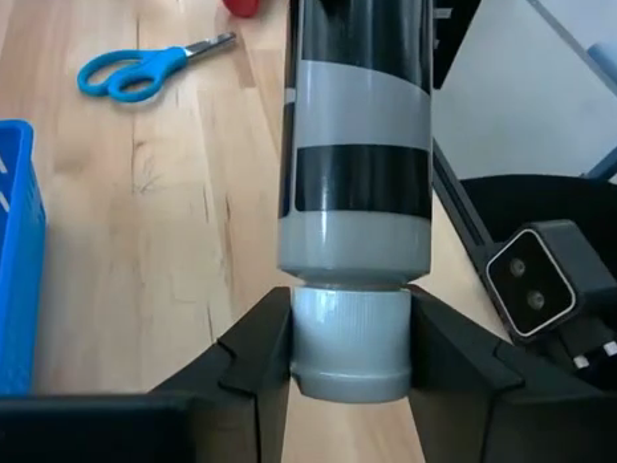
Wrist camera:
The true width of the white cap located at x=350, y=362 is two centimetres.
